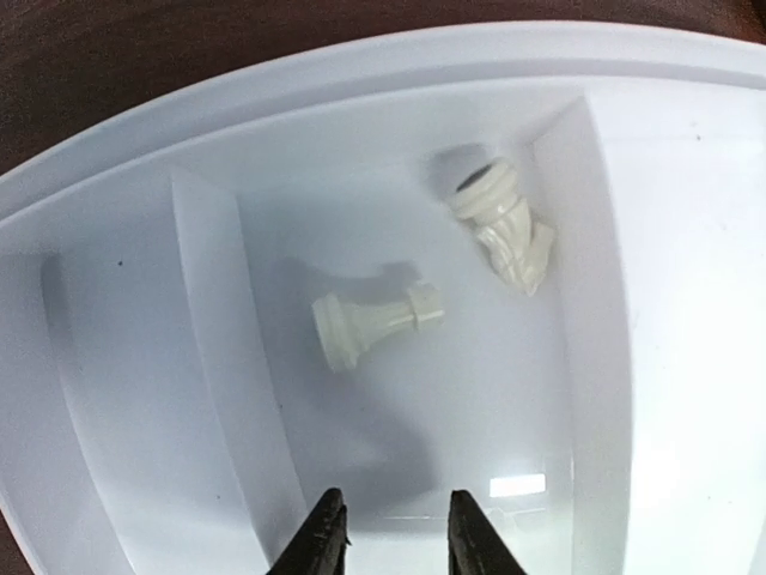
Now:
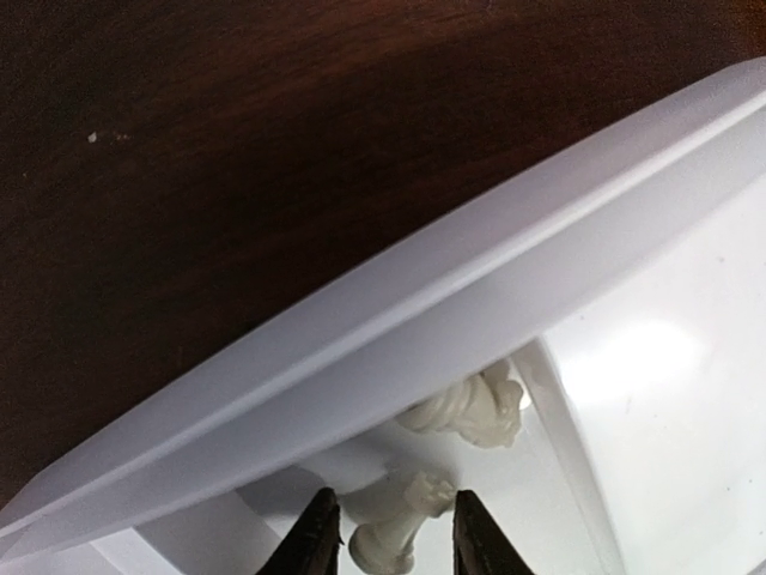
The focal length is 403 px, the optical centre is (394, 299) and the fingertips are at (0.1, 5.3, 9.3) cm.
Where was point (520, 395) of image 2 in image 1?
[549, 237]
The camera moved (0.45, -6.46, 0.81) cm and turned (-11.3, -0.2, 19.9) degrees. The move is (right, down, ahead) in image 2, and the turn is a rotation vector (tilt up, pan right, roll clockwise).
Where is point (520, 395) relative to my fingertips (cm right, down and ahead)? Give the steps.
Same point in image 1: (549, 237)
Lens distortion: small
Without the rotation = (549, 237) rotated by (11.3, 0.2, -19.9) degrees = (514, 99)
Shift in y = 99 - 395 = -296 px
Pixels from centre = 99 - 299 = -200 px
Depth = (focal length * move down - pixels from centre * move ahead) / shift = (403 * (-6.46) - (-200) * 0.81) / (-296) = (-2603.38 - (-162)) / (-296) = -2441.38 / (-296) = 8.2 cm
Right of the camera: about 2.7 cm
Down from the camera: about 2.1 cm
From the fingertips = (right, down, depth) - fingertips = (2.7, 2.1, 8.2) - (0.1, 5.3, 9.3) = (2.6, -3.2, -1.1) cm
Between the fingers? no
